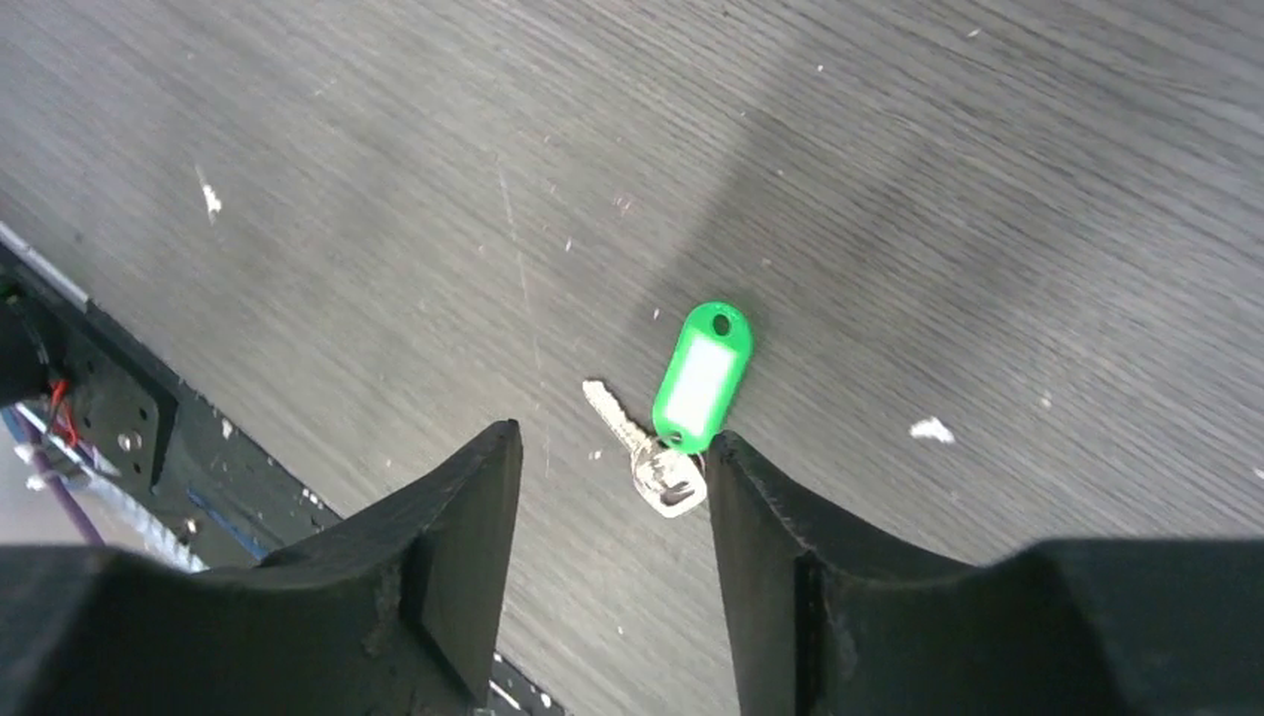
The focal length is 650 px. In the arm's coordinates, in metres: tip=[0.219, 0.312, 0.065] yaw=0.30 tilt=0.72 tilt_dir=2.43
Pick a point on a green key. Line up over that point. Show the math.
Green key: pixel (717, 339)
Where the gripper would land: (672, 392)
Error right in the image ~ 0.013 m
Error up in the image ~ 0.017 m
Image right, in the arm's axes = (cos(yaw), sin(yaw)) = (cos(0.30), sin(0.30)) = (0.955, 0.296)
Image up, in the arm's axes = (-sin(yaw), cos(yaw)) = (-0.296, 0.955)
Move = error right * image right + error up * image up = 0.013 * (0.955, 0.296) + 0.017 * (-0.296, 0.955) = (0.007, 0.020) m
New position = tip + move = (0.219, 0.312) + (0.007, 0.020) = (0.226, 0.332) m
Distance to move = sqrt(0.007**2 + 0.020**2) = 0.021 m
Lined up to begin with (within 0.02 m)? 0.021 >= 0.02, so no
